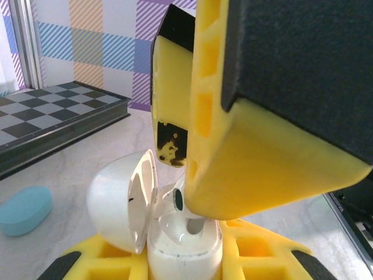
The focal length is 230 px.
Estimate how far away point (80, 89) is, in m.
0.55
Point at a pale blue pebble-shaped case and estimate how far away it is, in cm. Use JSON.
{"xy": [25, 210], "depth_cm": 24.8}
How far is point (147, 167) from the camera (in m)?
0.08
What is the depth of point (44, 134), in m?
0.36
